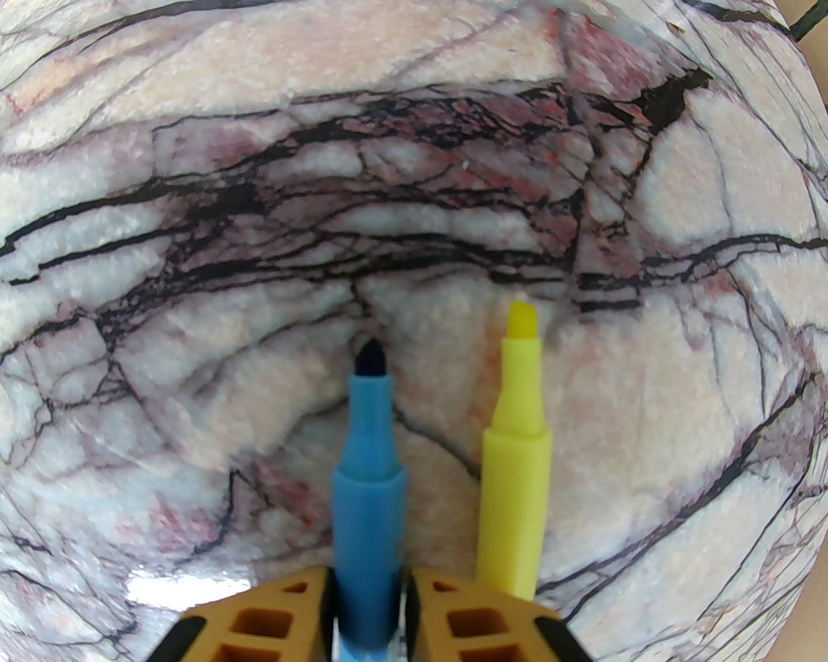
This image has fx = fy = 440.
(1) Lateral shift needed to align the end effector with the yellow pen at x=519, y=437? (Unit: millimeters)
Solution: right: 26 mm
(2) Does the blue pen at x=369, y=476 lie closer than 40 mm to the tips of the claw? Yes or no?
Solution: yes
(3) What vertical jog, in the gripper frame, puts the fingertips in line with the yellow pen at x=519, y=437? (Unit: millimeters)
Solution: up: 30 mm
